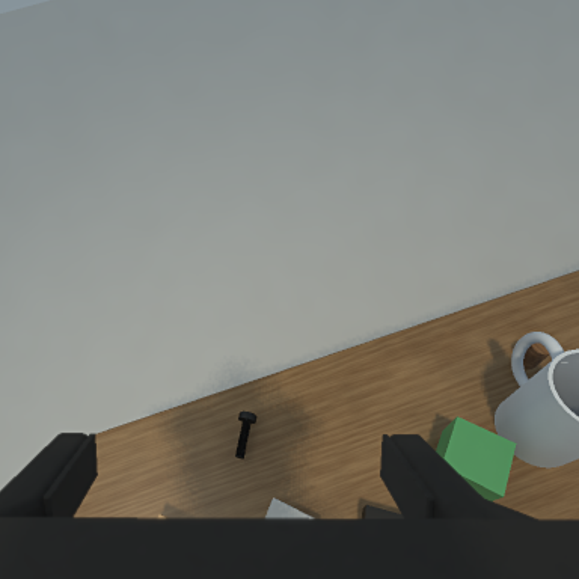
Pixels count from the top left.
**Based on this photo, what's the distance between the cylinder at (534, 356) and the bolt at (245, 431)? Roughly is fine. Say it as you would aloud.**
Thirty centimetres

**Based on this photo, what's the distance between point (76, 338) and the block at (478, 457)? Roughly is fine. Say it as you would aloud.**
One hundred thirty centimetres

**Based on this photo, what's the distance between point (459, 62) and point (433, 97)? Roughly is fine. Say it as you would aloud.**
Thirty-five centimetres

